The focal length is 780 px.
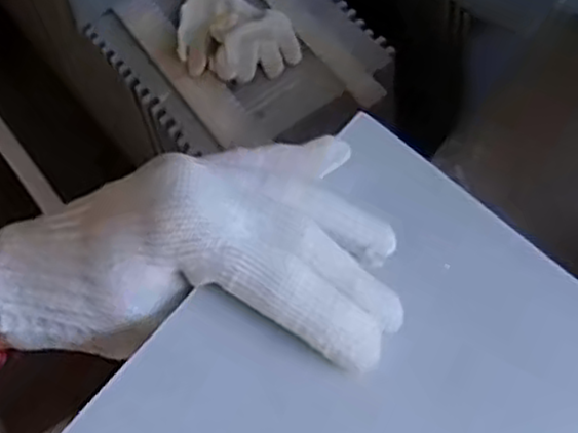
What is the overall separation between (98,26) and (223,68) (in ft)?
0.633

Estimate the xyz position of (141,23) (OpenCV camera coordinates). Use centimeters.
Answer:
(-19.8, -25.9, 102.0)

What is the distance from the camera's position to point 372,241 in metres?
0.320

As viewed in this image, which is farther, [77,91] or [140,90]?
[77,91]

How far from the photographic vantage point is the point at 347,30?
1.034m

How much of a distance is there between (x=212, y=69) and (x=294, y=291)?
748 millimetres

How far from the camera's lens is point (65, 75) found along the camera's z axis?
57.89 inches

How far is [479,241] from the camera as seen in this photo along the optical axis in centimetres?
35.8

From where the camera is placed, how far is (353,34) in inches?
40.56

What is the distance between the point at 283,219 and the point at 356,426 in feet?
0.271

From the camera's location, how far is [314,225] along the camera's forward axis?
0.298 metres

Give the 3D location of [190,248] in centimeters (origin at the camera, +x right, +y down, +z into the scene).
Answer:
(-3.5, 1.1, 27.3)

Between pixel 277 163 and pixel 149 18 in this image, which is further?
pixel 149 18

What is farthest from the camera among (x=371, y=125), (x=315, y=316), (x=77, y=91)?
(x=77, y=91)

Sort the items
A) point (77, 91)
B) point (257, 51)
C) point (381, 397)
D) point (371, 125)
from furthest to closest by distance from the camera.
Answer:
point (77, 91), point (257, 51), point (371, 125), point (381, 397)

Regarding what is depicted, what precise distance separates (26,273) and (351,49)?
0.786m

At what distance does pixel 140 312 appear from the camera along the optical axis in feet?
0.935

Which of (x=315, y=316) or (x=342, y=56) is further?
(x=342, y=56)

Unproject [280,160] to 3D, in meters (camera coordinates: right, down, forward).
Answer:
(-0.004, -0.024, 0.330)

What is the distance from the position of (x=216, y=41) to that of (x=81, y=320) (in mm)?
751

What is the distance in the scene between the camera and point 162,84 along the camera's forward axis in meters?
0.998

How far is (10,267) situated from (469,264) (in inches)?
7.70

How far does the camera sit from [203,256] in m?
0.275
